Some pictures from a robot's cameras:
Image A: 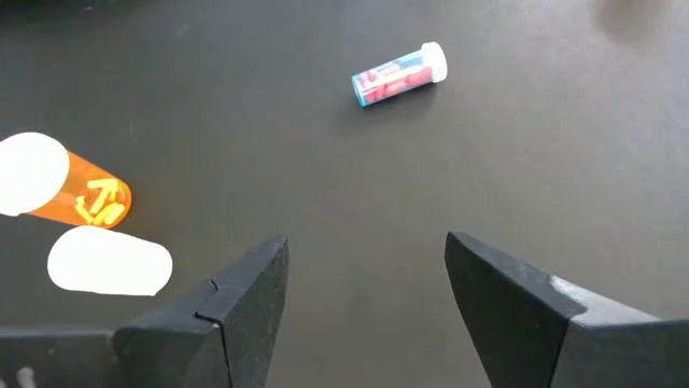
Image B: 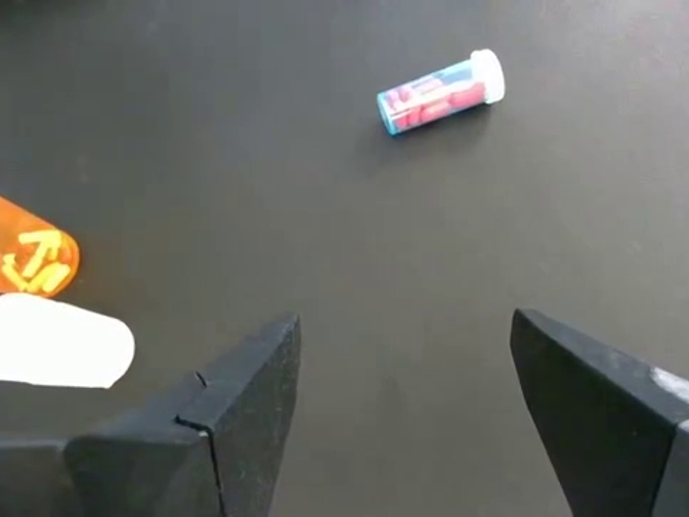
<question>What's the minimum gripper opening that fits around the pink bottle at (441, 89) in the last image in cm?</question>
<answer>2.3 cm</answer>
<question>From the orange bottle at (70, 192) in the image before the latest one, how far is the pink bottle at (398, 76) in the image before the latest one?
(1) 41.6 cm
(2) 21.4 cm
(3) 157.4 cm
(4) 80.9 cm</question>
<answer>2</answer>
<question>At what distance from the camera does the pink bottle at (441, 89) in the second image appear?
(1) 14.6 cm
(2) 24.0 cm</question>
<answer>2</answer>
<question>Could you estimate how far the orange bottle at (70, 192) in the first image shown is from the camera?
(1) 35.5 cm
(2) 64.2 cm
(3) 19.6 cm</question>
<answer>3</answer>
